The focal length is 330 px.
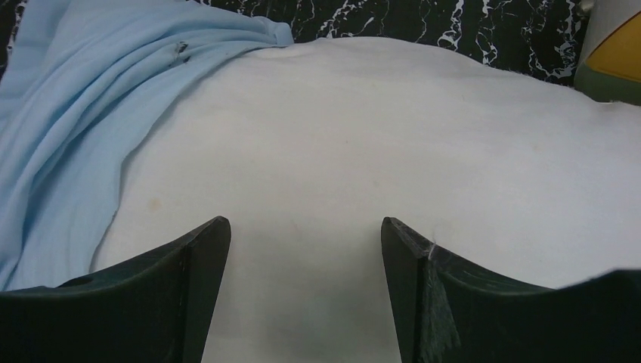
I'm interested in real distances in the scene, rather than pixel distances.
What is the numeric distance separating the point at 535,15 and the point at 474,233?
1.318 ft

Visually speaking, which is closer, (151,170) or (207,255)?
(207,255)

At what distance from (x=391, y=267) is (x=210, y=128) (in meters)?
0.129

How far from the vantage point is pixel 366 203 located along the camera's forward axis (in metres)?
0.170

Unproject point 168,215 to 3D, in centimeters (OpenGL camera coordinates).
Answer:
(-8.1, -1.6, -17.4)

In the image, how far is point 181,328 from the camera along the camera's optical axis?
96 millimetres

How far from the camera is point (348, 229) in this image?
0.165 metres

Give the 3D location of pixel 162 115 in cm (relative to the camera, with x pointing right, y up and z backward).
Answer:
(-9.6, 4.2, -19.7)

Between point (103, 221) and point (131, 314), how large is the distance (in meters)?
0.128

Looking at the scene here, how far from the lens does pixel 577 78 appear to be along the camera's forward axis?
32.6cm

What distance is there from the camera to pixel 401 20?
0.427 meters

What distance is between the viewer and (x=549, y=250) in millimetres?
158

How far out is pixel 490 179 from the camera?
174 mm

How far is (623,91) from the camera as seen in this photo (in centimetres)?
31.4

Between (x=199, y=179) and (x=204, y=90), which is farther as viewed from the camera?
(x=204, y=90)

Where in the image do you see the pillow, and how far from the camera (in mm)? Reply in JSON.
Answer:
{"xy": [377, 137], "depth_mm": 186}

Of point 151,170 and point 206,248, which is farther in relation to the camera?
point 151,170

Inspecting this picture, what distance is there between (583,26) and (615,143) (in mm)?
326
